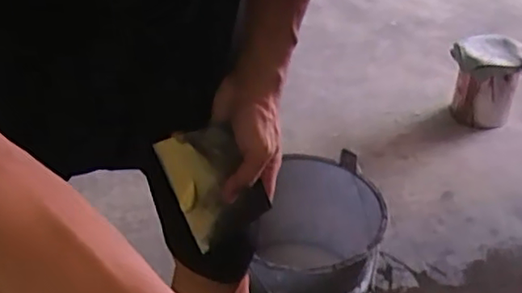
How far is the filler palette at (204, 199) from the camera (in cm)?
60.9
